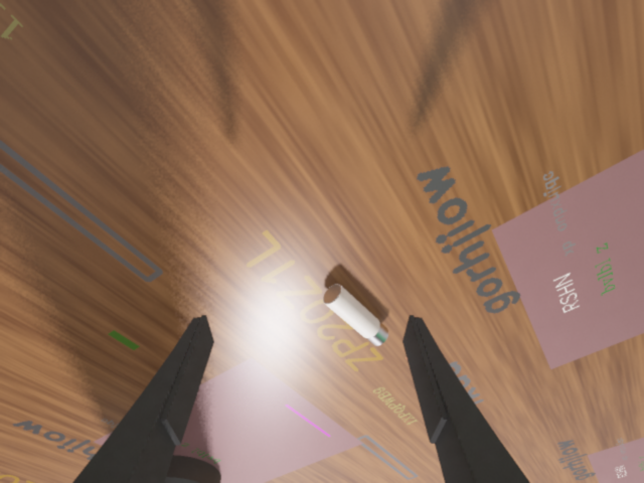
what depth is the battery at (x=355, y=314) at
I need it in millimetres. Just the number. 180
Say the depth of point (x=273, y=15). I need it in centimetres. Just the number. 11.5
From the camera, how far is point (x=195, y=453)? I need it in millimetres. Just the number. 279
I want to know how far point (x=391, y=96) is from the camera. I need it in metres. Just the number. 0.132
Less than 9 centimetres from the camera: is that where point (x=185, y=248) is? no
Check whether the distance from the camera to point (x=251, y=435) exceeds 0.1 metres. yes
